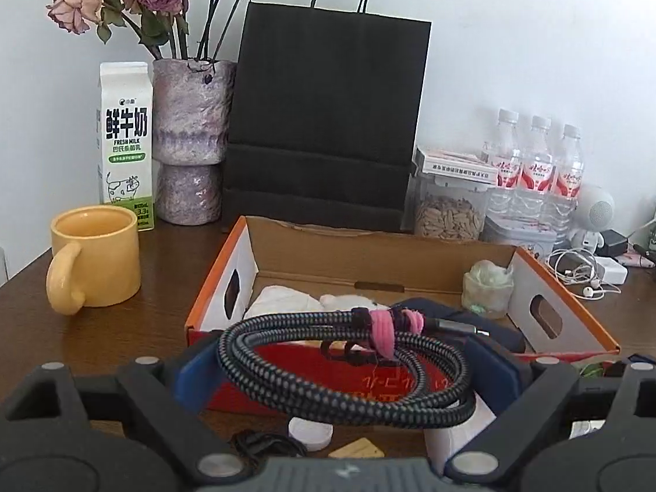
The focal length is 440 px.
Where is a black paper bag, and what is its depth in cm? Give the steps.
Position in the image: (327, 85)
Edges: (235, 79), (419, 104)
Apparent span = √((419 - 235)² + (104 - 79)²) = 186 px
Physical span ≈ 24.9 cm
Distance = focal length · physical span / apparent span = 440 · 24.9 / 186 = 58.9 cm
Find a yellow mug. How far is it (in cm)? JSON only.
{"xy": [94, 269], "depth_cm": 36.3}
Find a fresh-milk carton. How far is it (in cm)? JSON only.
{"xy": [123, 137], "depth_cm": 51.0}
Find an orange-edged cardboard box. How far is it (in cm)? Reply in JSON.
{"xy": [317, 261], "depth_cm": 49.3}
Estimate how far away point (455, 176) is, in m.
0.531
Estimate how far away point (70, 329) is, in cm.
33.7
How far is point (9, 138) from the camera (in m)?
0.656
